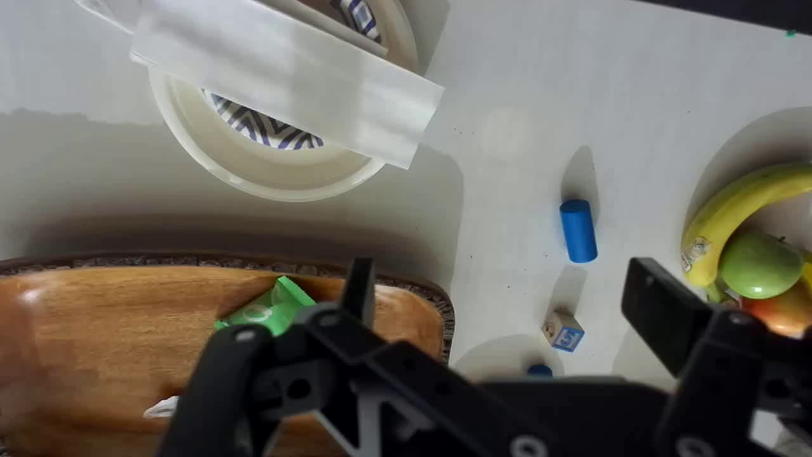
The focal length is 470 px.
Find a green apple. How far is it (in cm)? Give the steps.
Pixel: (759, 262)
Opposite edges: (750, 298), (770, 236)
Apparent span = sqrt((770 - 750)^2 + (298 - 236)^2) = 65 px
Real span ≈ 6.8 cm
Distance from the camera = focal length * real span / apparent span = 470 * 6.8 / 65 = 49.2 cm
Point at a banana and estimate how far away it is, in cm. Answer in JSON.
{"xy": [776, 183], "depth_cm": 46.7}
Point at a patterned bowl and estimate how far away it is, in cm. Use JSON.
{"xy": [275, 134], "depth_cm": 41.1}
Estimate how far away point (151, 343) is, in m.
0.502
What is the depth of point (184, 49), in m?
0.355
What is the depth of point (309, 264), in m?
0.426
